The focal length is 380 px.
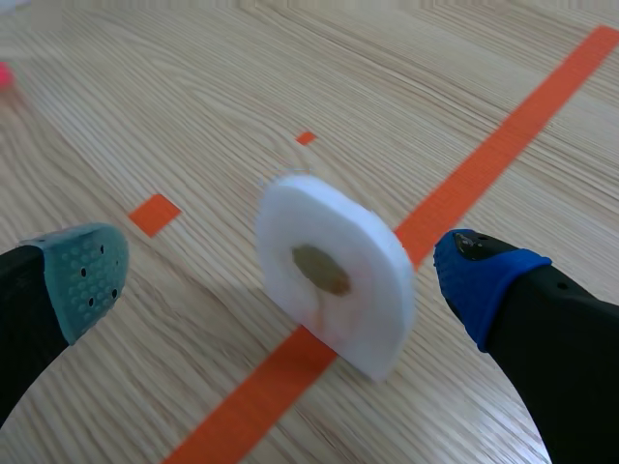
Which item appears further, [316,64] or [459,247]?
[316,64]

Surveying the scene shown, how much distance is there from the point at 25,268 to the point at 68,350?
3.55 inches

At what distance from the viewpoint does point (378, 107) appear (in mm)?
227

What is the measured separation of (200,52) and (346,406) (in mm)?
239

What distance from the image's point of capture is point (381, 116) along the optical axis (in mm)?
222

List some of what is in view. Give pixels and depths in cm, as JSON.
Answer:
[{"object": "block", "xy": [334, 275], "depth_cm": 10.8}]

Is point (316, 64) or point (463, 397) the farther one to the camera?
point (316, 64)

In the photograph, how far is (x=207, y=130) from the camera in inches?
8.53

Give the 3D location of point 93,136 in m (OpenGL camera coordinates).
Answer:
(-0.127, 0.053, -0.214)

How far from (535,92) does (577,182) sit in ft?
0.239

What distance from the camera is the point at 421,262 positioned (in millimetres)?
171

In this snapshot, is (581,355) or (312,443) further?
(312,443)

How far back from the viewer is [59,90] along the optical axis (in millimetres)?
236

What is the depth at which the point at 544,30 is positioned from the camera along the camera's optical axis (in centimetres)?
27.1

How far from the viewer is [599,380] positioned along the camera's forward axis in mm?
63

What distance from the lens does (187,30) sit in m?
0.272

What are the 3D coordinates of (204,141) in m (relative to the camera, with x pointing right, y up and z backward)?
(-0.062, 0.050, -0.212)

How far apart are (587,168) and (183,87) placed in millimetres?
239
